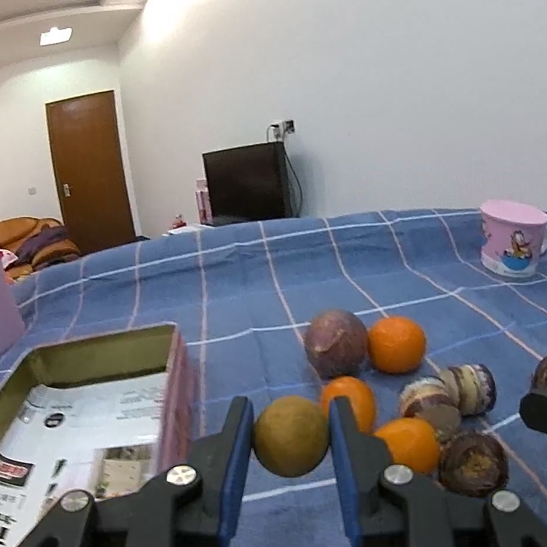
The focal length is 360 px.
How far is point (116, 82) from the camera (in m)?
3.33
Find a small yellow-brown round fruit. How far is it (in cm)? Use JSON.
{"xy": [292, 430], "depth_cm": 10.6}
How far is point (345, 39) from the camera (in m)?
1.15
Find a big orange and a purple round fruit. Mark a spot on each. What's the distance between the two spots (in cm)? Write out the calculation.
Big orange: at (363, 398), depth ≈ 20.1 cm
Purple round fruit: at (337, 335), depth ≈ 24.2 cm
Difference in the image plane ≈ 3.6 cm
Depth difference = 24.2 - 20.1 = 4.1 cm
Straight-line distance = sqrt(difference in the image plane^2 + depth difference^2) = sqrt(3.6^2 + 4.1^2) = 5.5 cm
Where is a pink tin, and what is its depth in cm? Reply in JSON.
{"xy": [512, 227], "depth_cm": 37.6}
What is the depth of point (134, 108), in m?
3.19
